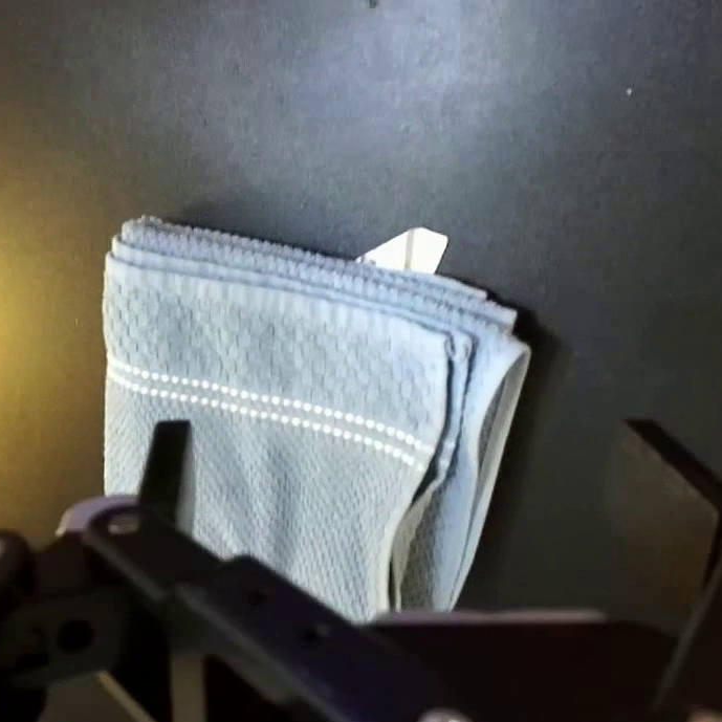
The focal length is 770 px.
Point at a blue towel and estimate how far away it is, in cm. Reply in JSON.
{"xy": [335, 365], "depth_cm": 36.3}
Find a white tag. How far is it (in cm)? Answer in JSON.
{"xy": [414, 249], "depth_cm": 35.8}
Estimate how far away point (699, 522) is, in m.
0.129
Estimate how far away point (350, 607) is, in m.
0.383
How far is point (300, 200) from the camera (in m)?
0.380
